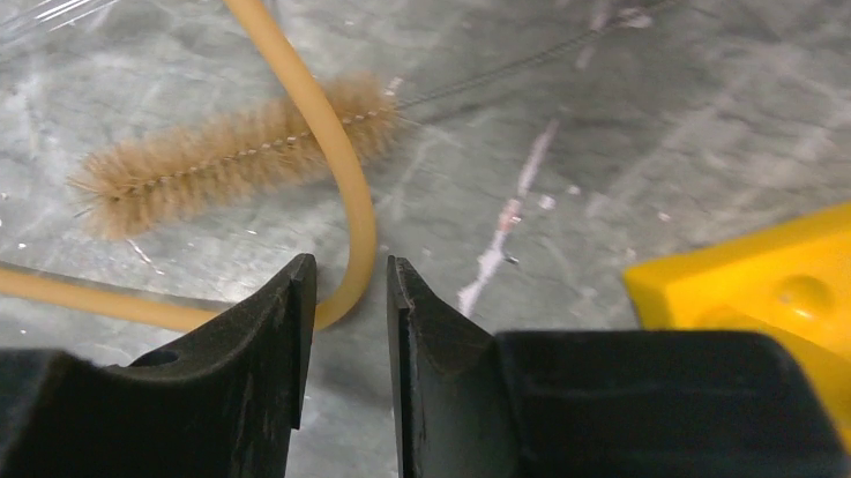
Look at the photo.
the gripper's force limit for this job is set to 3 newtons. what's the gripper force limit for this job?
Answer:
3 newtons
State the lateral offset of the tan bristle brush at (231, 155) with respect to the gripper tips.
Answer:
Left 1.5 inches
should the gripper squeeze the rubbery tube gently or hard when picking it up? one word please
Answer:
gently
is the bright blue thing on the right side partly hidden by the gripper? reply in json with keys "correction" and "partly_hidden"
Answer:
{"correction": "the thing on the right is yellow, not blue", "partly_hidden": true}
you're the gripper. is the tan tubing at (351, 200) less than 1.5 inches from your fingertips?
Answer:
Yes
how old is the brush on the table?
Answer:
i can't tell how old the brush is from a photo.
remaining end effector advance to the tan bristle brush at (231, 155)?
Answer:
Approximately 1.2 inches
